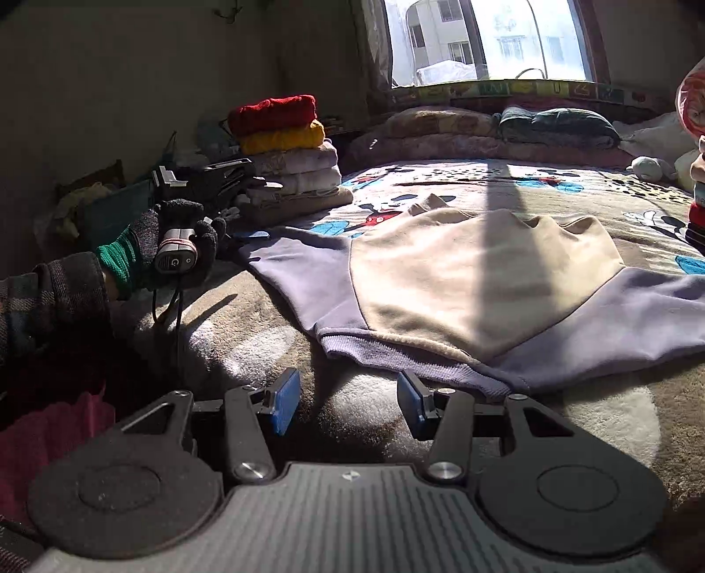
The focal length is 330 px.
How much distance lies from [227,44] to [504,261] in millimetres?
2413

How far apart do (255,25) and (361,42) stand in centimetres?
99.0

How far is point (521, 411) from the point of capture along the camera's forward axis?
2.89 inches

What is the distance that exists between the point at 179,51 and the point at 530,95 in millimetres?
2102

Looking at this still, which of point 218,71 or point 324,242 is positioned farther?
point 218,71

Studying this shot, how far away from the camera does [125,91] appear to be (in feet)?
4.154

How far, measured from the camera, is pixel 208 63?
161.5 cm

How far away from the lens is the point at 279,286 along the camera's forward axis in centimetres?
37.2

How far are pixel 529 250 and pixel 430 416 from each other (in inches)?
13.44

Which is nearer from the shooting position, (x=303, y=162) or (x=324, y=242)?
(x=324, y=242)

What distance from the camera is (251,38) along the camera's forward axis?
1794 mm

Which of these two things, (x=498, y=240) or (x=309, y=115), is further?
(x=309, y=115)

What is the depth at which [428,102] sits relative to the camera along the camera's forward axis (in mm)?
1626

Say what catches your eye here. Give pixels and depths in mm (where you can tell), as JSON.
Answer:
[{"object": "dark garment", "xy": [555, 124], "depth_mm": 1034}, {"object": "cream sweatshirt", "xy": [476, 273], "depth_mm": 322}, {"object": "Mickey Mouse blanket", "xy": [507, 176]}]

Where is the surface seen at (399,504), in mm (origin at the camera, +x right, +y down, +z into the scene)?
(9, 36, 49)

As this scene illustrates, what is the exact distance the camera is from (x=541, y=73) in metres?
1.248

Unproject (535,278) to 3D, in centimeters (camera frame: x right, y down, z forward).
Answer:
(18.8, -1.9, 29.3)

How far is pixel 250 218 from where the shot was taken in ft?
2.363
